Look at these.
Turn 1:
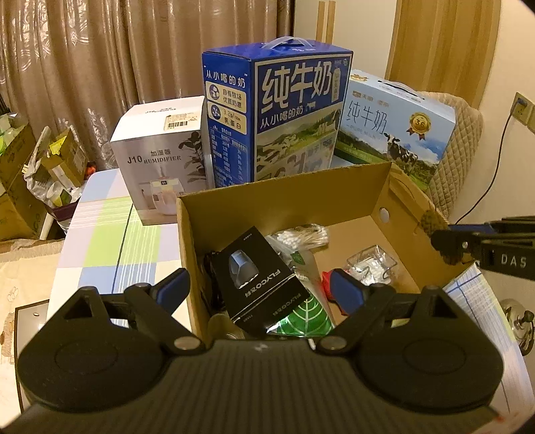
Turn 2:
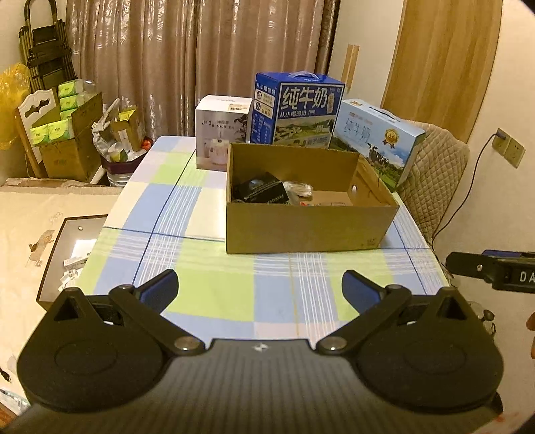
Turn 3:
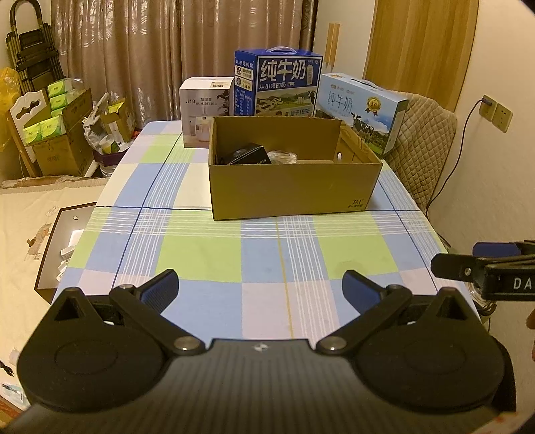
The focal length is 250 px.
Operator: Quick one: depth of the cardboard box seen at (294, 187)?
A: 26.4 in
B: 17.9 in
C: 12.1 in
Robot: B
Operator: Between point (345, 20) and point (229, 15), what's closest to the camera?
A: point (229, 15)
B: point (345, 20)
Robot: B
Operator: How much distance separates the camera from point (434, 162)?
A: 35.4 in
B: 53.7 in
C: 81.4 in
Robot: A
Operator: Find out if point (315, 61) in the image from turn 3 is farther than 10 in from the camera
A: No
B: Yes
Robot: B
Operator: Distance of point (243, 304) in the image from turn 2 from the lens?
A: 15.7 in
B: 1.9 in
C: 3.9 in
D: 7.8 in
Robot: A
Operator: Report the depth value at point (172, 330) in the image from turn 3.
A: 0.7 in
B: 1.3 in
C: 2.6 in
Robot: C
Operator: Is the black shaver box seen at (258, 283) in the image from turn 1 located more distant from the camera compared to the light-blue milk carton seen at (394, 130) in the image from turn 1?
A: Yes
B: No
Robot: B
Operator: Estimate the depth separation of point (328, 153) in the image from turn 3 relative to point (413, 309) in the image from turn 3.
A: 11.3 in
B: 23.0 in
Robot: B
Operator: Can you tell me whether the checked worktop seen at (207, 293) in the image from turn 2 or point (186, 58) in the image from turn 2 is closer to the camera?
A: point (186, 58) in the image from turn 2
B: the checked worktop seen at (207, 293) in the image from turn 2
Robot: B
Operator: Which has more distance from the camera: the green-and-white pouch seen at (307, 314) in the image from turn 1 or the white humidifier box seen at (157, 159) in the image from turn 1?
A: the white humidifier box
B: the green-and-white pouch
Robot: A
